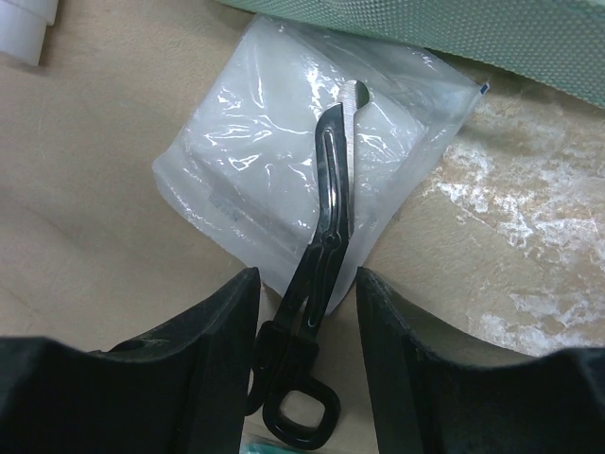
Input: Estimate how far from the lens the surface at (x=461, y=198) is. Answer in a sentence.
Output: The z-distance from the camera to the surface at (x=461, y=198) is 14.3 cm.
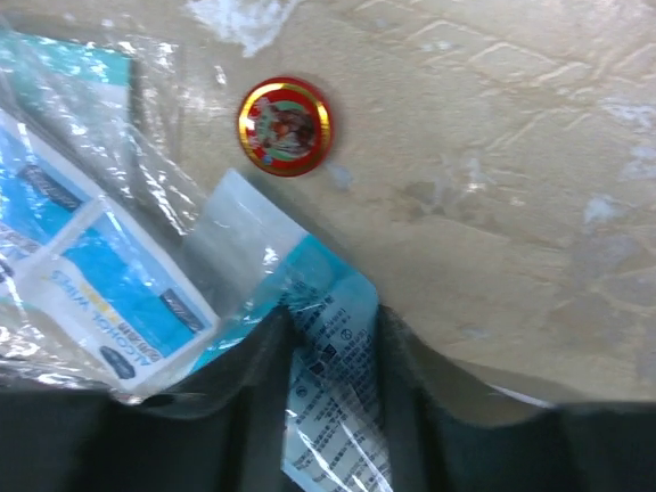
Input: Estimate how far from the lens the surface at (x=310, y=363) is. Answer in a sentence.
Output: The z-distance from the camera to the surface at (x=310, y=363) is 13.6 cm.
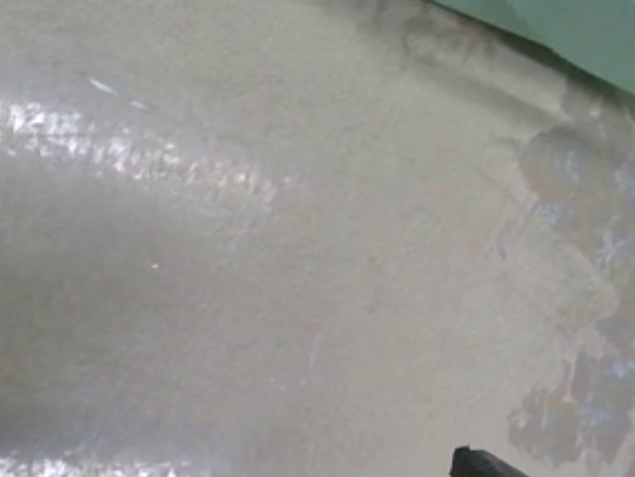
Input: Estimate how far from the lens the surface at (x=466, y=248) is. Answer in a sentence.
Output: The z-distance from the camera to the surface at (x=466, y=248) is 26.3 cm.
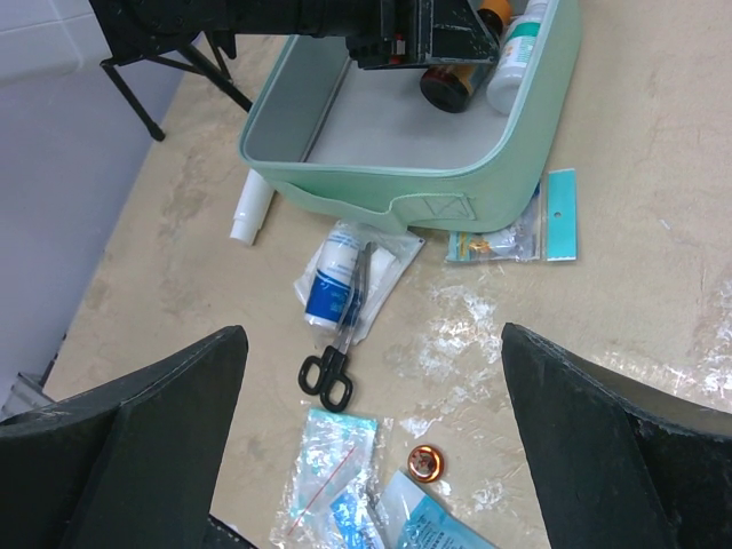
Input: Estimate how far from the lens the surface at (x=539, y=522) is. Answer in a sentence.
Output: The z-distance from the camera to the surface at (x=539, y=522) is 28.2 cm.
